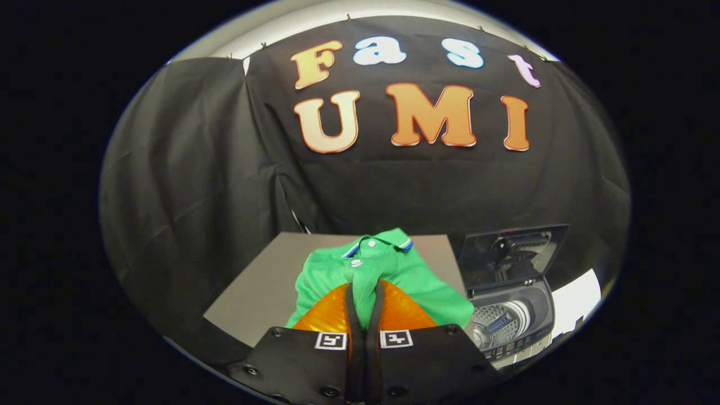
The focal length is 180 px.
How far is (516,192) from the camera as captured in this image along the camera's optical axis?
717 mm

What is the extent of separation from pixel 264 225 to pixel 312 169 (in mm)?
448

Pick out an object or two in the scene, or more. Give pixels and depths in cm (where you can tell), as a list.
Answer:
- small top-loading washing machine (509,326)
- green polo shirt (394,270)
- brown tabletop (264,287): 27.6 cm

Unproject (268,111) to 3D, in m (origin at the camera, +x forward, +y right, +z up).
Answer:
(0.787, -0.540, 0.638)

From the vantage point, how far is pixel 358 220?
1040 millimetres

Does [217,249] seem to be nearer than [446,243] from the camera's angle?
No

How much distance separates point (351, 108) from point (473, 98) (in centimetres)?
57.6

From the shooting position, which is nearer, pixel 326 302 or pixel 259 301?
pixel 326 302

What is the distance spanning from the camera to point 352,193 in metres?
0.958

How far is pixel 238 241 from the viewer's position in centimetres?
76.6

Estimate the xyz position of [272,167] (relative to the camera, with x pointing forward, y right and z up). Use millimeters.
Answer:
(921, -519, 276)

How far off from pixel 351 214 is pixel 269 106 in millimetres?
877

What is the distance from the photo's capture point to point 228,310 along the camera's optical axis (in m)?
0.208

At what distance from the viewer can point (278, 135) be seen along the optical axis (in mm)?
868

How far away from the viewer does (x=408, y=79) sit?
599 mm

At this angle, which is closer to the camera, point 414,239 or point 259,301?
point 259,301

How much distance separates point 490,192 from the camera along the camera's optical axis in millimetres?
764

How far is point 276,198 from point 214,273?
1.984 ft
